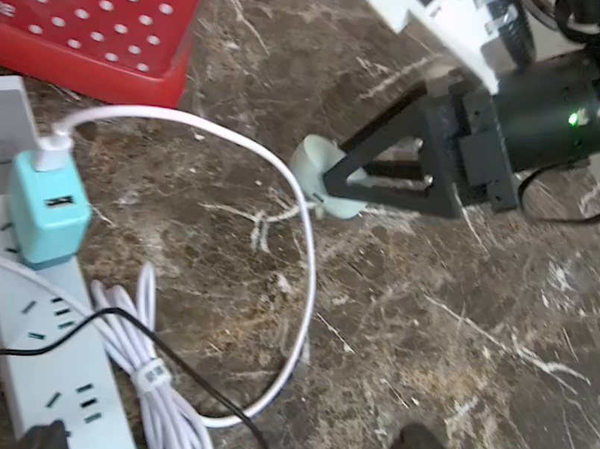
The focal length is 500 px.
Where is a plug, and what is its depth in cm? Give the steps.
Position in the image: (50, 212)
Opposite edges: (32, 150), (63, 260)
Apparent size = √((63 − 32)² + (260 − 150)²) = 114 px
True size ≈ 5.3 cm
Distance from the camera = focal length × true size / apparent size = 500 × 5.3 / 114 = 23.2 cm
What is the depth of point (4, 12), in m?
0.30
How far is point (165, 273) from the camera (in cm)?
31.5
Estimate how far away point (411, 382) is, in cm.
35.3
